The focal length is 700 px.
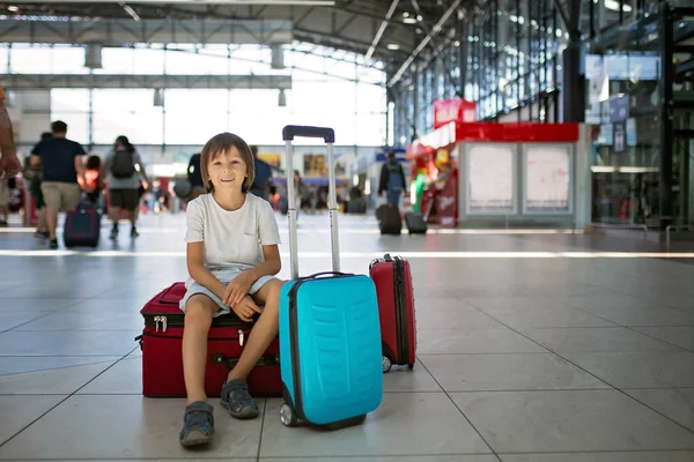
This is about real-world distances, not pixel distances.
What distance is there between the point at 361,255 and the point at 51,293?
4447mm

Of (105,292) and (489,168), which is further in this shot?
(489,168)

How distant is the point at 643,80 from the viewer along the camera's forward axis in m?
16.2

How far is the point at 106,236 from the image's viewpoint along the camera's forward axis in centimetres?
1430

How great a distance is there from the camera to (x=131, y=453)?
2.18 m

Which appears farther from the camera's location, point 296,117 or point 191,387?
point 296,117

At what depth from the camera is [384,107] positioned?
4597cm

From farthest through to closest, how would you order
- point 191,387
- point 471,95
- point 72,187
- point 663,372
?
point 471,95, point 72,187, point 663,372, point 191,387

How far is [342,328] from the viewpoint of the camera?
240cm

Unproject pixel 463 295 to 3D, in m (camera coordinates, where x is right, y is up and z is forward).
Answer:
(0.96, -0.53, 5.82)

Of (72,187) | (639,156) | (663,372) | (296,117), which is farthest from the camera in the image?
(296,117)

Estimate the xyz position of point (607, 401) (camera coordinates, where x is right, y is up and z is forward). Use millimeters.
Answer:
(1019, -667, 2748)

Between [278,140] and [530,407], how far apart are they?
137ft

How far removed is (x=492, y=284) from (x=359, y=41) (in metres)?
35.4

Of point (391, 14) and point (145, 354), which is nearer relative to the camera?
point (145, 354)

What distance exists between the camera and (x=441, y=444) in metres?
2.27

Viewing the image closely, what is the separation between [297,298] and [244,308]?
16.8 inches

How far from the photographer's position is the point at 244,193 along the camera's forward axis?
3.02 metres

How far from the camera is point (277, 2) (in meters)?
14.7

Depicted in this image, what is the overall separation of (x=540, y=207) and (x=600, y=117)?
2879mm

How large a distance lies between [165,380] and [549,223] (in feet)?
58.8

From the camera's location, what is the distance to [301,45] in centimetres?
4312

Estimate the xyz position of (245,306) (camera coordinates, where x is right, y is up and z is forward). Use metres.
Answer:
(-0.39, -0.29, 2.70)
